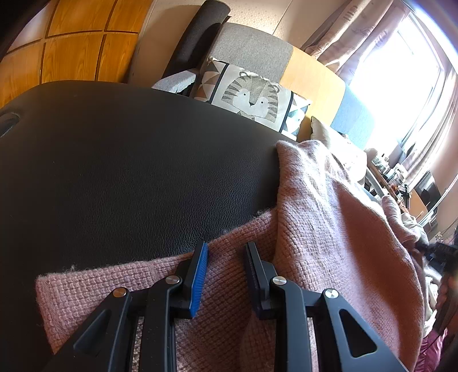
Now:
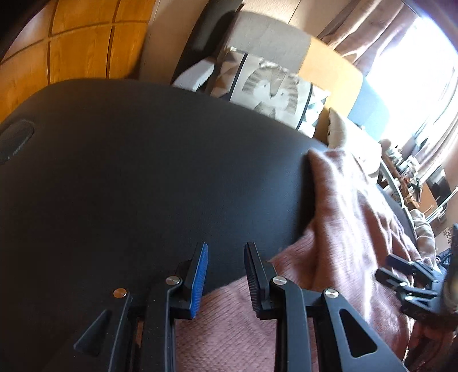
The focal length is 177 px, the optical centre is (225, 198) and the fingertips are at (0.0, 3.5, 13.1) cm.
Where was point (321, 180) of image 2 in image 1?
[285, 163]
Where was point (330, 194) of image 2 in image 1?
[294, 174]
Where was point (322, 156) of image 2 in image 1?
[290, 144]
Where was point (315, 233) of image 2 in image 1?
[275, 215]
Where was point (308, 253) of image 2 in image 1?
[266, 235]
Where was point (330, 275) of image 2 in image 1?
[290, 258]
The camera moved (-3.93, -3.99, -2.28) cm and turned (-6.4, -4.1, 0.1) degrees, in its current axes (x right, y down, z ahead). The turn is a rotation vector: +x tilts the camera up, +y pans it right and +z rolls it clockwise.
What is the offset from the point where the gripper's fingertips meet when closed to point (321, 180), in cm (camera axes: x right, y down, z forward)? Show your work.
Same point in image 1: (285, 163)
Lens distortion: large, but it mostly cancels out here
Without the rotation = (285, 163) rotated by (6.4, 4.1, -0.1) degrees = (301, 140)
Shift in y = 140 - 180 = -40 px
Pixels from centre = 140 - 198 = -58 px
Depth = (focal length * move down - pixels from centre * move ahead) / shift = (177 * (-3.99) - (-58) * (-2.28)) / (-40) = (-706.23 - 132.24) / (-40) = -838.47 / (-40) = 21.0 cm
Right of the camera ≈ 12.7 cm
Down from the camera ≈ -2.5 cm
Offset = (right, down, depth) - fingertips = (12.7, -2.5, 21.0) - (0.0, 3.5, 13.1) = (12.7, -6.0, 7.9) cm
Is that point where the fingertips would close? no
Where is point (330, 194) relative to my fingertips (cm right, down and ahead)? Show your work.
Same point in image 1: (294, 174)
Lens distortion: large, but it mostly cancels out here
Without the rotation = (294, 174) rotated by (6.4, 4.1, -0.1) degrees = (311, 152)
Shift in y = 152 - 194 = -42 px
Pixels from centre = 152 - 198 = -46 px
Depth = (focal length * move down - pixels from centre * move ahead) / shift = (177 * (-3.99) - (-46) * (-2.28)) / (-42) = (-706.23 - 104.88) / (-42) = -811.11 / (-42) = 19.3 cm
Right of the camera ≈ 13.0 cm
Down from the camera ≈ -0.6 cm
Offset = (right, down, depth) - fingertips = (13.0, -0.6, 19.3) - (0.0, 3.5, 13.1) = (13.0, -4.1, 6.2) cm
Is that point where the fingertips would close? no
